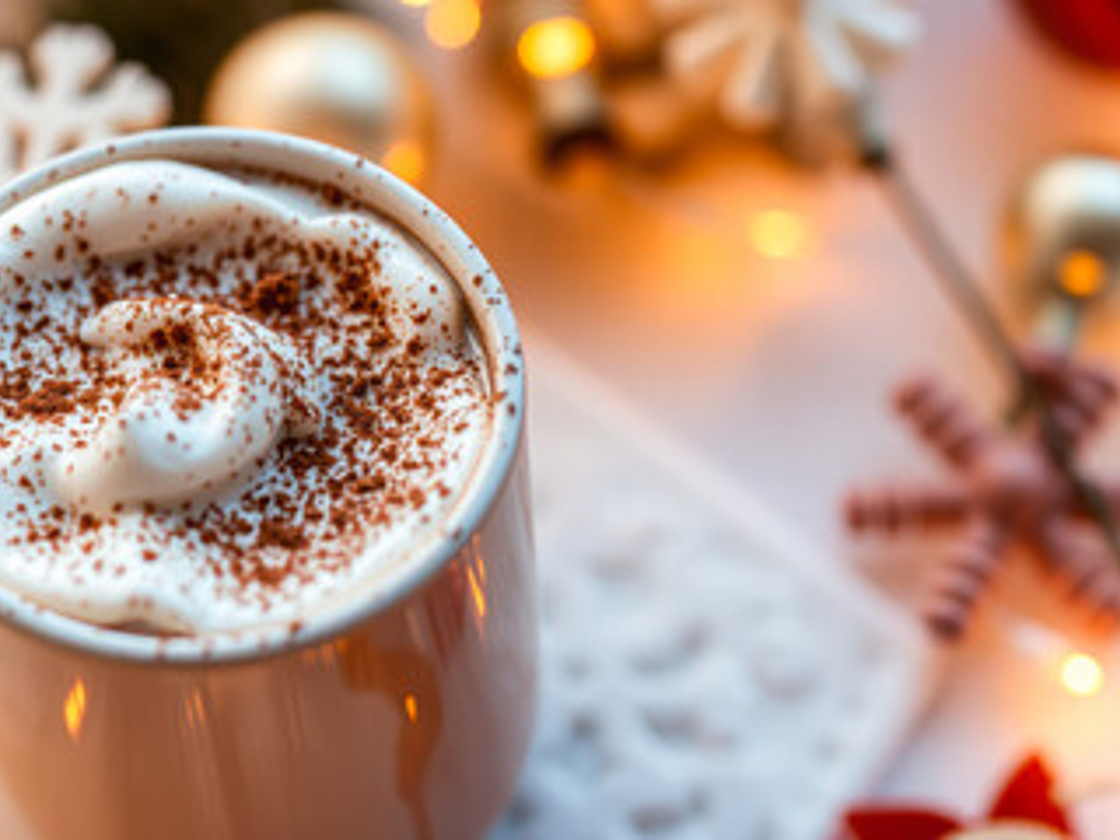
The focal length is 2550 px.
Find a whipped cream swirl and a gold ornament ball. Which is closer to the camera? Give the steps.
Whipped cream swirl: at (194, 400), depth ≈ 31.3 cm
Gold ornament ball: at (330, 89), depth ≈ 46.2 cm
Comparison: 31.3 < 46.2
Closer: whipped cream swirl
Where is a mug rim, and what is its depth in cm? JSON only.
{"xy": [211, 155], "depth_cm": 34.1}
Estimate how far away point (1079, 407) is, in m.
0.469
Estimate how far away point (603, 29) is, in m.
0.500
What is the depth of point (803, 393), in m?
0.488
